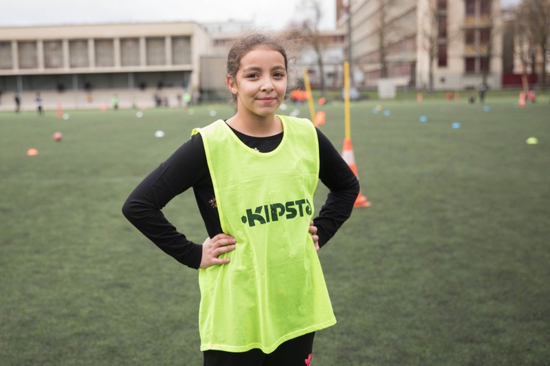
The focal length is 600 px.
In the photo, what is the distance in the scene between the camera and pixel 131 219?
7.01ft

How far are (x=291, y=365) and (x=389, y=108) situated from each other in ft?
120

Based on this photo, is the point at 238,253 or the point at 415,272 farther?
the point at 415,272

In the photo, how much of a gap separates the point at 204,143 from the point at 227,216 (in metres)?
0.27

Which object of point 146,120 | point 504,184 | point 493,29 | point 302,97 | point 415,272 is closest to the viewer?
point 415,272

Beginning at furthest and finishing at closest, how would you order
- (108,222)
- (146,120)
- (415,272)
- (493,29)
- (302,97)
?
(493,29) → (302,97) → (146,120) → (108,222) → (415,272)

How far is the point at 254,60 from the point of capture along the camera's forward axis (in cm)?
212

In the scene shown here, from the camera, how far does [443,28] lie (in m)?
66.2

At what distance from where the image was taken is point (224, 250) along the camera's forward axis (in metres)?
2.11

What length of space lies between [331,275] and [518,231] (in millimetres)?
2465

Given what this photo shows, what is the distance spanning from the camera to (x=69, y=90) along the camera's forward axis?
7238 cm

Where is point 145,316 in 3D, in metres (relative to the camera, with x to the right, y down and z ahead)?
(-0.92, 0.95, 4.25)

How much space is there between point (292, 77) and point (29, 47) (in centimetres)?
7743

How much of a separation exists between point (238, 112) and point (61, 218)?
19.4 ft

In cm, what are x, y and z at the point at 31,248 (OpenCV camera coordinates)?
(-248, 67, 608)

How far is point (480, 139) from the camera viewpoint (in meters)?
15.7

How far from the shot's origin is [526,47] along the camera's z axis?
7300cm

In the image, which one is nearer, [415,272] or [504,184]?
[415,272]

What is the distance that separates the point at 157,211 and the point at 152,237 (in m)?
0.11

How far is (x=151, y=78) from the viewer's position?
238ft

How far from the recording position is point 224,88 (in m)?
2.47

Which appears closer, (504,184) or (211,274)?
(211,274)

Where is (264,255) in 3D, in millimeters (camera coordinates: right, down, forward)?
(-37, 255, 2088)
